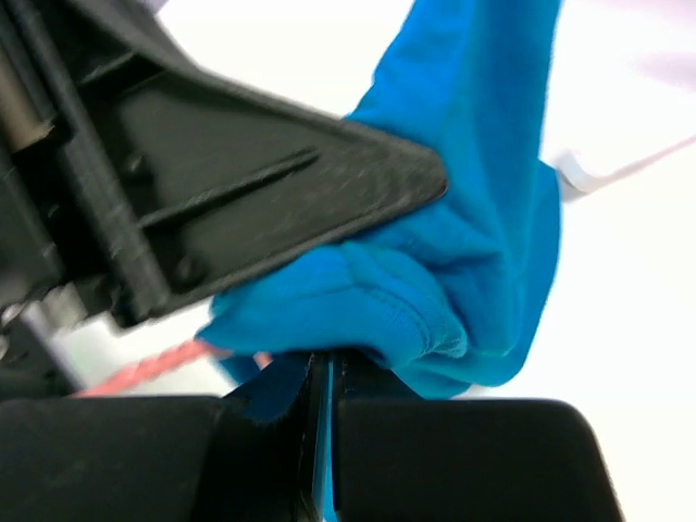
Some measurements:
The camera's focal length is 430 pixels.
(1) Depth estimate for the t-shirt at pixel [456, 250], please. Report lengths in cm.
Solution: In this image, the depth of the t-shirt at pixel [456, 250] is roughly 13.3 cm.
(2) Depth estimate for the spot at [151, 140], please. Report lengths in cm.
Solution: In this image, the depth of the spot at [151, 140] is roughly 11.3 cm.
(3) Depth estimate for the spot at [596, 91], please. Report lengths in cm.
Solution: In this image, the depth of the spot at [596, 91] is roughly 36.0 cm.
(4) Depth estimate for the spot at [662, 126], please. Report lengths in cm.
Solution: In this image, the depth of the spot at [662, 126] is roughly 31.9 cm.
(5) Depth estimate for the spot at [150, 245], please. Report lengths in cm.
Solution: In this image, the depth of the spot at [150, 245] is roughly 10.5 cm.
